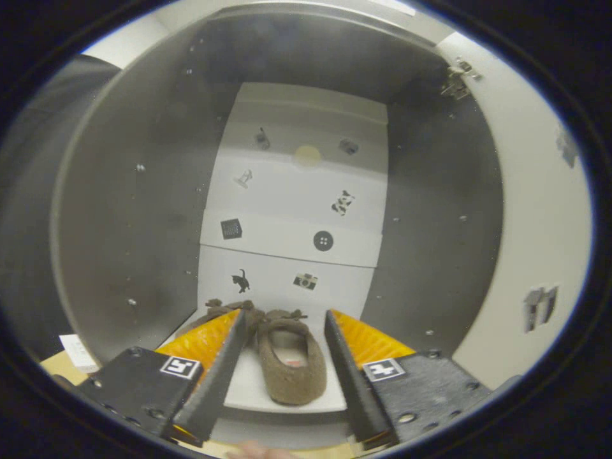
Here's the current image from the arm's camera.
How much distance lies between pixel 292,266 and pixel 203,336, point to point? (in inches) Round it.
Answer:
Roughly 11 in in a straight line.
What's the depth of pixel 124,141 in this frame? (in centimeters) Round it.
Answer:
It's roughly 11 cm from the lens.
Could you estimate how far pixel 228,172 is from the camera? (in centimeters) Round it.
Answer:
I'd say 35 cm.
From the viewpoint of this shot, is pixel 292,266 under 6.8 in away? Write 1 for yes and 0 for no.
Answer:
0
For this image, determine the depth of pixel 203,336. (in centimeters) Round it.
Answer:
Pixel 203,336 sits about 9 cm away.
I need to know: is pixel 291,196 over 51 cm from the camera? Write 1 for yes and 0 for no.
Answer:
0
